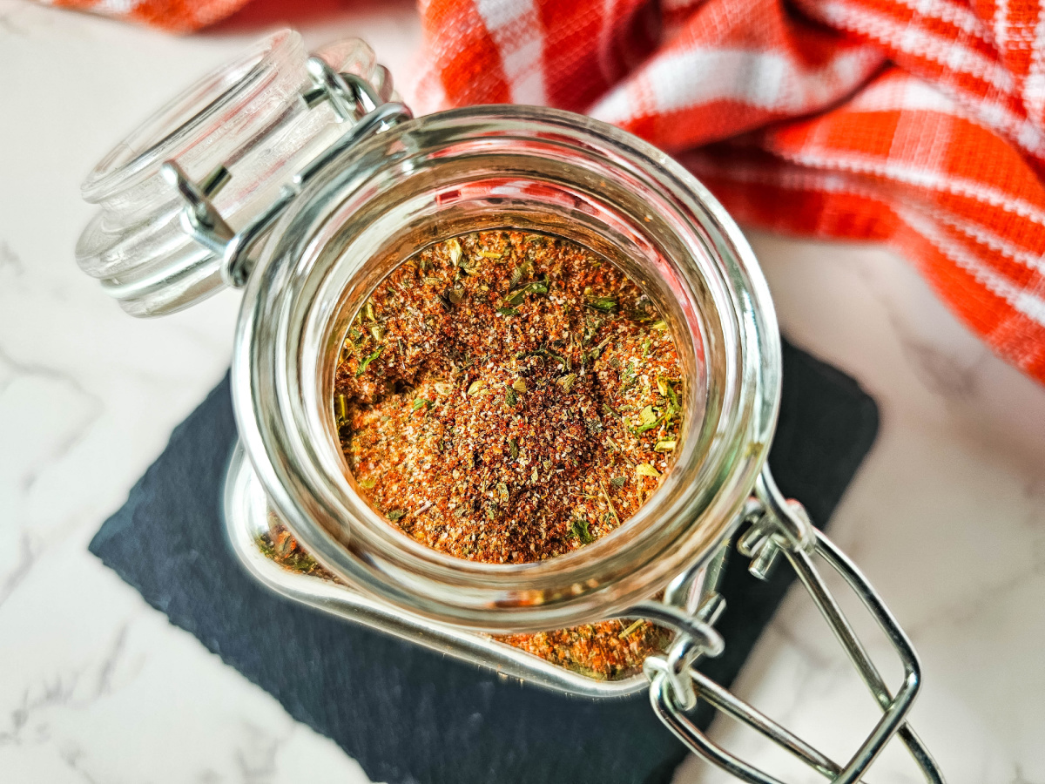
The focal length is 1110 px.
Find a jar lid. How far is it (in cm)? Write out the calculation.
Pixel: (218, 167)
Opposite edges: (95, 277), (355, 38)
Span in pixels = sqrt((355 - 95)**2 + (277 - 38)**2) = 353 px
Actual span ~ 5.8 cm
Distance = focal length * actual span / span in pixels = 1110 * 5.8 / 353 = 18.2 cm
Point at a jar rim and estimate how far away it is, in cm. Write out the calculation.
Pixel: (442, 565)
Opposite edges: (241, 432), (777, 356)
Span in pixels = sqrt((777 - 241)**2 + (432 - 356)**2) = 541 px
Actual span ~ 7.4 cm
Distance = focal length * actual span / span in pixels = 1110 * 7.4 / 541 = 15.2 cm
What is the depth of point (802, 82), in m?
0.23
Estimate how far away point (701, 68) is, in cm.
22.5
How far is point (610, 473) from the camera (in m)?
0.17
